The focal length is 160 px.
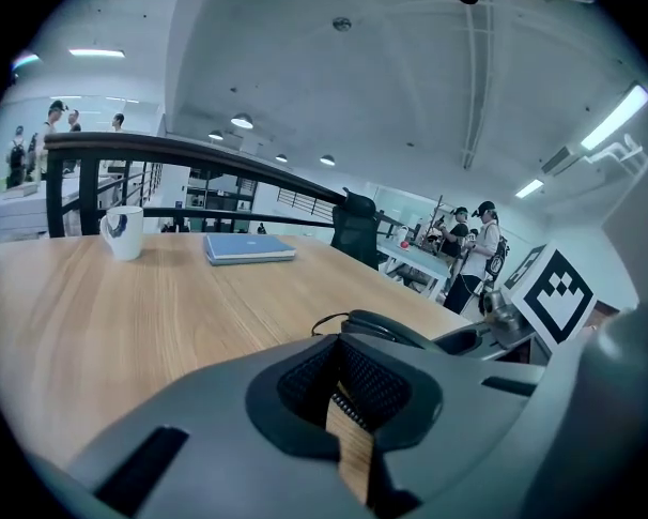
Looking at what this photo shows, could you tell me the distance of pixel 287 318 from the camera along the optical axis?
24.6 cm

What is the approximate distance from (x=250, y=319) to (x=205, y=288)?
0.103 m

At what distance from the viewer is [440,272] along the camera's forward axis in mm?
1157

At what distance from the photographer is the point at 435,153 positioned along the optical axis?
345.7 cm

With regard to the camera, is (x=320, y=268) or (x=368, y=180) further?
(x=368, y=180)

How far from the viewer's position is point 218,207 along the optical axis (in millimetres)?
5439

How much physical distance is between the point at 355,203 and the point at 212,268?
94.2cm

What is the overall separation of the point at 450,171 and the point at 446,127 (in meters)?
1.463

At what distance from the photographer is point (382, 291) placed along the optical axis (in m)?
0.437

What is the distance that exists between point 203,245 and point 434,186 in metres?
5.337

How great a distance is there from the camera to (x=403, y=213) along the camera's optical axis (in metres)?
4.609

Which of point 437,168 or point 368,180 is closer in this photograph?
point 437,168

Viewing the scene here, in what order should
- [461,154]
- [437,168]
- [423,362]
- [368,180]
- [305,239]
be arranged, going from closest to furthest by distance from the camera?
[423,362] < [305,239] < [461,154] < [437,168] < [368,180]

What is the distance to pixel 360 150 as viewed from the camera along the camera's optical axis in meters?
4.398

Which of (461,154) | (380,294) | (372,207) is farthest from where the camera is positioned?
(461,154)

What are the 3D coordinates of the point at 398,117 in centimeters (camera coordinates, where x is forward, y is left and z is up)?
(276.7, -166.0, 328.0)

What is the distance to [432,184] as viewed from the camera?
3848 millimetres

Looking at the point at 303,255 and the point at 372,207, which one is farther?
the point at 372,207

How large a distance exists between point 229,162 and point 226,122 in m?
5.791

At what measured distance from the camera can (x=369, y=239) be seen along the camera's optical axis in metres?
1.156

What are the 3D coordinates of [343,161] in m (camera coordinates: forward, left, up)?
(4.818, -0.625, 3.252)

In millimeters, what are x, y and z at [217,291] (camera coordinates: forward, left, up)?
(246, 180, -54)

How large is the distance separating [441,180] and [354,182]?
104.39 inches
